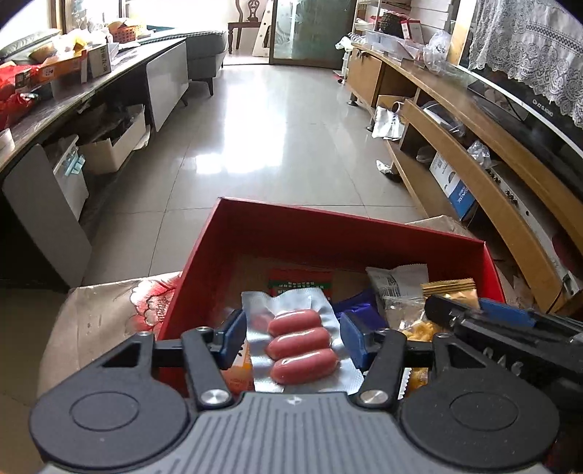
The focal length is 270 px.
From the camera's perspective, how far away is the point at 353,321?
129mm

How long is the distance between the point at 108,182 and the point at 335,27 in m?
2.457

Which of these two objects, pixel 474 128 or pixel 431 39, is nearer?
pixel 474 128

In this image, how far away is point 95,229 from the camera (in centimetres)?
48.9

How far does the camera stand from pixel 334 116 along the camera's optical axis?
48.87 inches

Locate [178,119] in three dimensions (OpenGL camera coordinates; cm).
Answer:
(-55.1, 63.8, -109.5)

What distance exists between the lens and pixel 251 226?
0.257 m

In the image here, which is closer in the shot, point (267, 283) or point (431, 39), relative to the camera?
point (267, 283)

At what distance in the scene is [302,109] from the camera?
4.146 ft

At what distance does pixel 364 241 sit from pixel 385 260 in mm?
33

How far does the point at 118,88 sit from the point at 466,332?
0.974 m

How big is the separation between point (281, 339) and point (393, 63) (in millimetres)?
993

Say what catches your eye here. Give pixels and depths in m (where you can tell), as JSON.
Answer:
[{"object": "white packet", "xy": [397, 279], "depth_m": 0.245}, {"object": "floral cloth", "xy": [109, 314], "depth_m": 0.223}, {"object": "red box", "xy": [328, 233], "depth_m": 0.253}, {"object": "cluttered dark table", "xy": [73, 91]}, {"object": "wooden TV stand", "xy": [486, 187], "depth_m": 0.416}, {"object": "red-green packet", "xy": [301, 283]}]

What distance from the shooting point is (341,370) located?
6.62 inches

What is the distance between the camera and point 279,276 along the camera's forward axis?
10.54 inches

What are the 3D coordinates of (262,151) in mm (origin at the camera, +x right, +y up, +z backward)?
(-117, 376, -945)

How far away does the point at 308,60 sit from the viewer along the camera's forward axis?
6.645 ft

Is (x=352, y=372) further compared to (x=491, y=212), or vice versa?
(x=491, y=212)
